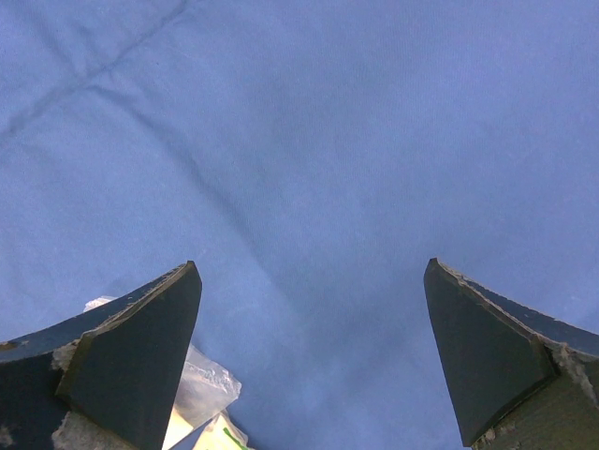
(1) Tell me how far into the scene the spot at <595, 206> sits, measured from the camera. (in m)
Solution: Around 0.277 metres.
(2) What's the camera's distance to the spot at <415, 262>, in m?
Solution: It's about 0.261 metres away.
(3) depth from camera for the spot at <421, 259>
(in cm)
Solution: 26.1 centimetres.
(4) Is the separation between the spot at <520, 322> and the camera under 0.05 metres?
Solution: no
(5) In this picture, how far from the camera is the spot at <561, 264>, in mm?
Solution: It's roughly 273 millimetres from the lens.
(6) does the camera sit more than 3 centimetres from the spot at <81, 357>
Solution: yes
